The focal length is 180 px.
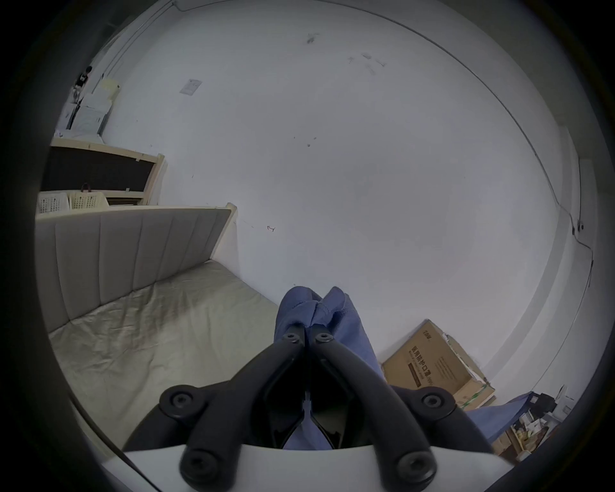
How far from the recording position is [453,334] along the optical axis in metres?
1.009

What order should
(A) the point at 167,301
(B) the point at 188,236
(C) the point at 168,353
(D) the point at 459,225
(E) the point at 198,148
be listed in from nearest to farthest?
1. (C) the point at 168,353
2. (A) the point at 167,301
3. (B) the point at 188,236
4. (D) the point at 459,225
5. (E) the point at 198,148

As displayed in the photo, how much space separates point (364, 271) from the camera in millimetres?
1046

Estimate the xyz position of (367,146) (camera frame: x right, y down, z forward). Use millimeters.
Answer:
(345, -583, 919)

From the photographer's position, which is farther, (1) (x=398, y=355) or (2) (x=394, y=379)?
(1) (x=398, y=355)

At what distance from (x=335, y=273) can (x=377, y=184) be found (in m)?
0.579

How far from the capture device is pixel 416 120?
2.750ft

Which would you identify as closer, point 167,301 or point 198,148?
point 167,301

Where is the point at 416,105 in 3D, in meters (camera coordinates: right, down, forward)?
(0.721, -0.936, 0.813)

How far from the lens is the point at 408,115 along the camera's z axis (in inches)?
33.04

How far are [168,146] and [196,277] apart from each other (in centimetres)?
115.9

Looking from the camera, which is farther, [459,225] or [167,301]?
[459,225]

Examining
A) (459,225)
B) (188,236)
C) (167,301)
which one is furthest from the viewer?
(459,225)

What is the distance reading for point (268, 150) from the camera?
994 millimetres

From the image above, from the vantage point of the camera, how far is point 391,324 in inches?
42.64

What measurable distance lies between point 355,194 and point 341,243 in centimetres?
29.5

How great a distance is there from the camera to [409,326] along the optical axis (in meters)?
1.070

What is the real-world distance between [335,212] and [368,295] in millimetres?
549

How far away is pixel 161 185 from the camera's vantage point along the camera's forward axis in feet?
3.664

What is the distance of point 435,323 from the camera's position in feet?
3.388

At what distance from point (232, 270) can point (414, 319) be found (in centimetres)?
129.2

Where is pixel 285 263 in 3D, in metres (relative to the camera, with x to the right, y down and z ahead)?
(-0.134, 0.102, 1.096)

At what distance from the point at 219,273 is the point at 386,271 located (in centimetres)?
101.9
